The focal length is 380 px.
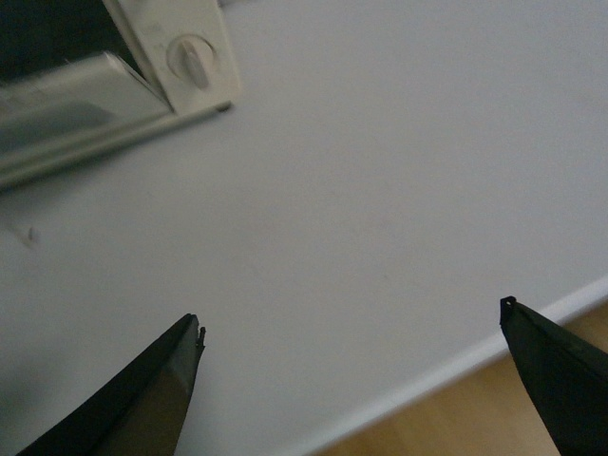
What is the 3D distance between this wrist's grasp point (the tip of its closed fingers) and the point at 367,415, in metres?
0.171

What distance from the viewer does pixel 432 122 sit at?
353mm

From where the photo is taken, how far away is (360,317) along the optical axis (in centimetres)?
27.0

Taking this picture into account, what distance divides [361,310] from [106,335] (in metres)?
0.189

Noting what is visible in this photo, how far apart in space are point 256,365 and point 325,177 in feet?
0.544

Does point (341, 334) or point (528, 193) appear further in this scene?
point (528, 193)

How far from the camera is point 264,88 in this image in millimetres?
393

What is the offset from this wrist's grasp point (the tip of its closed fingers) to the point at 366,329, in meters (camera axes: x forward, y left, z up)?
(0.165, -0.035, -0.045)

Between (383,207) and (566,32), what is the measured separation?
0.299 m

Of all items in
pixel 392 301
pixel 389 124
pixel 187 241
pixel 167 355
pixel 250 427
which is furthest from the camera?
pixel 389 124

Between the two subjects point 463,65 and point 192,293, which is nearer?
point 192,293

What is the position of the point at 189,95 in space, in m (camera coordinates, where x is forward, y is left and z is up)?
(0.318, 0.097, 0.116)

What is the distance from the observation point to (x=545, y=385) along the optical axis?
8.4 centimetres

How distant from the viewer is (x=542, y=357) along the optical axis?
84 mm

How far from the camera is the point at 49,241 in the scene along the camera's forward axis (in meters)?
0.323

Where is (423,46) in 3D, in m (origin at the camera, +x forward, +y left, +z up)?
(0.406, -0.128, 0.202)

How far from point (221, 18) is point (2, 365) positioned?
30.3 centimetres

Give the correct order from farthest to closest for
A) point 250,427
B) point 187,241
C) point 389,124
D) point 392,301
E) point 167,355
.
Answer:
point 389,124 → point 187,241 → point 392,301 → point 250,427 → point 167,355

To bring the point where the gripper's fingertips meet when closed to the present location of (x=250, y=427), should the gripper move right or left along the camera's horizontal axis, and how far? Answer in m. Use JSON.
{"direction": "left", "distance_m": 0.043}

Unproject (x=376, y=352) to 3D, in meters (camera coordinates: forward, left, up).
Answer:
(0.257, -0.049, -0.082)

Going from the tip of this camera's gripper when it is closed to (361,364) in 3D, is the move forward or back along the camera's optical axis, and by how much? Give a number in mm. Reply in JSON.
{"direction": "forward", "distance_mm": 154}

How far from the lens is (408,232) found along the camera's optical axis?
0.299 metres

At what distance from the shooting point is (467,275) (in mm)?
278

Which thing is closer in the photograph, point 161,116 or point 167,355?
point 167,355

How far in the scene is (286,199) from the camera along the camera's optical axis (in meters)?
0.324

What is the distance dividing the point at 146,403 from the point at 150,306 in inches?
9.17

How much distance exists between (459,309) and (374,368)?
0.242 ft
